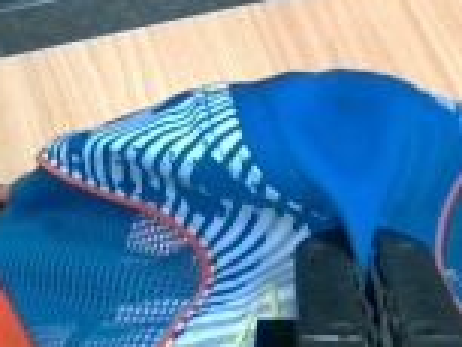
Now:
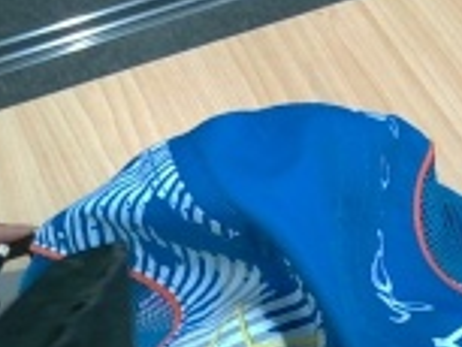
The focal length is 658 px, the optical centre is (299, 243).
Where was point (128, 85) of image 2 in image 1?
[142, 45]
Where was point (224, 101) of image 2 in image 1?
[241, 72]
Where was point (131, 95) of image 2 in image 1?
[144, 55]
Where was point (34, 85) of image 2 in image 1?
[47, 25]
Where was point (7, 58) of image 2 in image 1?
out of view
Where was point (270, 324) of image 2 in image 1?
out of view
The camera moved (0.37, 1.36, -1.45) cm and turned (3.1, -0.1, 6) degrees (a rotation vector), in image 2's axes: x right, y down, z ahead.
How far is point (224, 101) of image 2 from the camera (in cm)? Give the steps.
Same point in image 1: (241, 72)
Lens distortion: small
Without the rotation = (241, 72) rotated by (-3.1, 0.1, -6) degrees = (227, 116)
Parallax in y = 116 - 101 = 15 px
Pixels from centre = 116 - 243 = -127 px
Depth = (focal length × move down - pixels from centre × move ahead) / parallax = (658 × 1.36 - (-127) × (-1.45)) / 15 = (894.88 - 184.15) / 15 = 710.73 / 15 = 47.4 cm
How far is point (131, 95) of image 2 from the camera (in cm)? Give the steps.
Same point in image 1: (144, 55)
Lens distortion: small
Without the rotation = (144, 55) rotated by (-3.1, 0.1, -6) degrees = (131, 110)
Parallax in y = 110 - 95 = 15 px
Pixels from centre = 110 - 243 = -133 px
Depth = (focal length × move down - pixels from centre × move ahead) / parallax = (658 × 1.36 - (-133) × (-1.45)) / 15 = (894.88 - 192.85) / 15 = 702.03 / 15 = 46.8 cm
